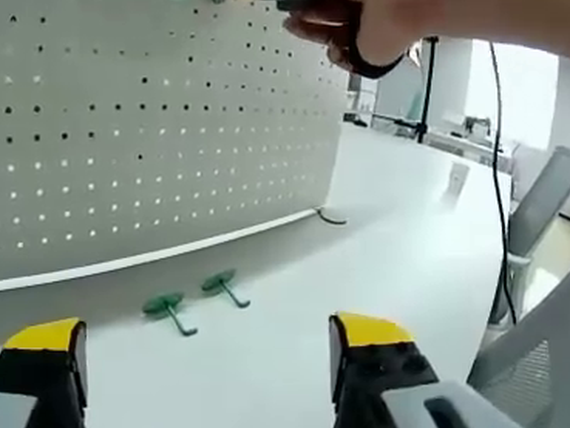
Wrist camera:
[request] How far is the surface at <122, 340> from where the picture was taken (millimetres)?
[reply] around 243 millimetres
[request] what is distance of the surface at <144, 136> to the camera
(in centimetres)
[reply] around 29.3 centimetres
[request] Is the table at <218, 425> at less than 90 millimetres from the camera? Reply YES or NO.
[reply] NO
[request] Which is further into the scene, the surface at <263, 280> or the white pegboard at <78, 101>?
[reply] the surface at <263, 280>
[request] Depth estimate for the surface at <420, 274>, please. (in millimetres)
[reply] around 459 millimetres
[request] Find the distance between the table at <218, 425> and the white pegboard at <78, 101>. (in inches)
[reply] around 11.3 inches
